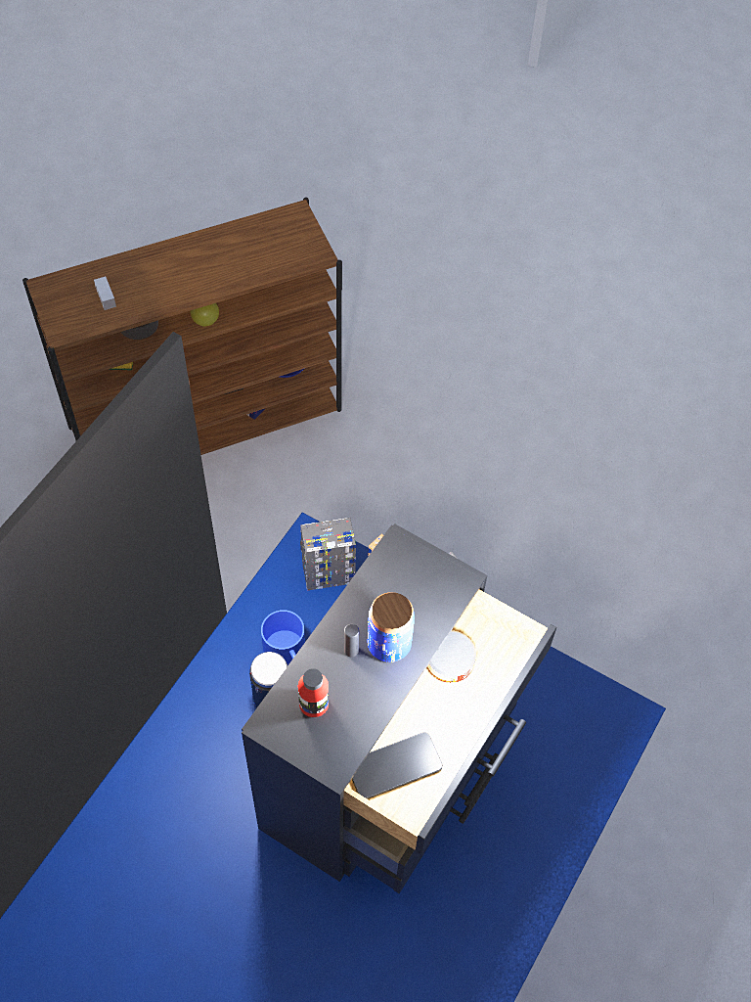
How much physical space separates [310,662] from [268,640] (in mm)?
572

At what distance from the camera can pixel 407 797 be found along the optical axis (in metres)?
2.085

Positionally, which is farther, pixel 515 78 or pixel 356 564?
pixel 515 78

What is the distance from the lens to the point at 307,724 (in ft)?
6.712

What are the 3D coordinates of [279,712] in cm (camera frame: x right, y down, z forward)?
(-15.3, 33.6, 205.5)

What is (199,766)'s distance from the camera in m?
2.522

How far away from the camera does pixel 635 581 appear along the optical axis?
3.703m

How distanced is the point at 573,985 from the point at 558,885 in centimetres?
84.7

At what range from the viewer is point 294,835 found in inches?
92.04

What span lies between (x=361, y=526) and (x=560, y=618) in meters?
0.633

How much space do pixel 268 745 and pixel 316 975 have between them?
56.0cm

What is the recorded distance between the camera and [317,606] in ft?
8.889

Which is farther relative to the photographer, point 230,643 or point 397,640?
point 230,643

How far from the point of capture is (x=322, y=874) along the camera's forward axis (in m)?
2.419

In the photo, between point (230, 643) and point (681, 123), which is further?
point (681, 123)

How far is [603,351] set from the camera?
4.133m

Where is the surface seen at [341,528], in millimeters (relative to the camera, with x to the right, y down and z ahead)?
(-68, 56, 2614)
